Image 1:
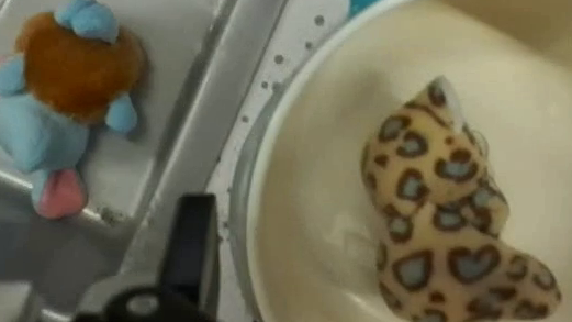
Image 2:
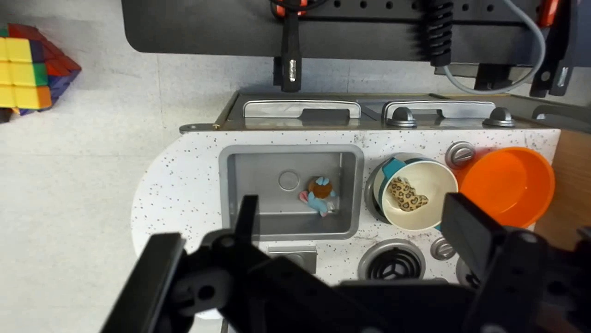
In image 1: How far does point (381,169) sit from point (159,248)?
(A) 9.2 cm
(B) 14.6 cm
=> A
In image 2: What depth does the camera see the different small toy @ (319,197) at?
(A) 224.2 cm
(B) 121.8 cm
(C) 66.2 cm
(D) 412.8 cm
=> C
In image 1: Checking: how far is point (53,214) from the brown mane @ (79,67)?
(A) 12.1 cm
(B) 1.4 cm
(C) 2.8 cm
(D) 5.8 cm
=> D
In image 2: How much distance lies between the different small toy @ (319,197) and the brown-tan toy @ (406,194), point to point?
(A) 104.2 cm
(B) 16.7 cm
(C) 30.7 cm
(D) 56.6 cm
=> B
